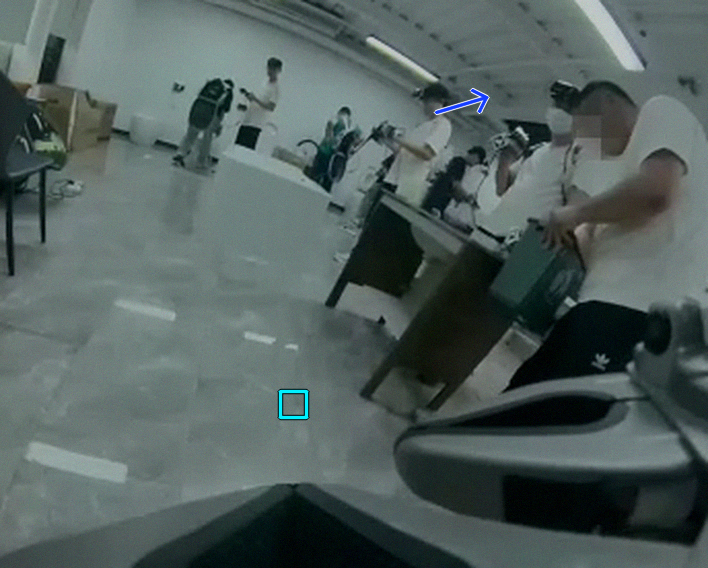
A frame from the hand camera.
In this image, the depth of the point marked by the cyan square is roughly 1.03 m.
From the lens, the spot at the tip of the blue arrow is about 4.40 m away.
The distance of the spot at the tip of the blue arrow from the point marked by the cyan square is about 5.17 m.
